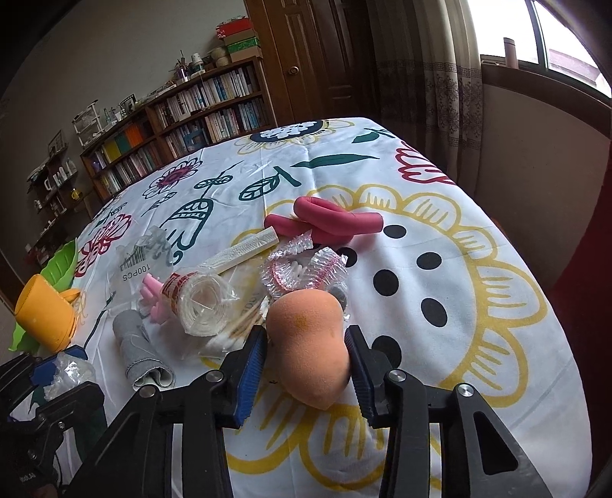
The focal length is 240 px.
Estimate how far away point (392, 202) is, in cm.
20.1
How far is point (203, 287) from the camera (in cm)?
12.2
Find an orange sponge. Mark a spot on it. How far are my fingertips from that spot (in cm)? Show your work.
Where the fingertips would meet: pixel (309, 334), depth ≈ 12.9 cm
Orange sponge: pixel (310, 345), depth ≈ 9.6 cm
Forward = object depth - fingertip depth = 9.6 - 12.9 = -3.3 cm
Right of the fingertips ≈ 0.0 cm
Down from the fingertips ≈ -0.5 cm
Straight-line distance = √(forward² + right² + down²) = √((-3.3)² + 0.0² + (-0.5)²) = 3.3 cm
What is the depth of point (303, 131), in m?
0.403
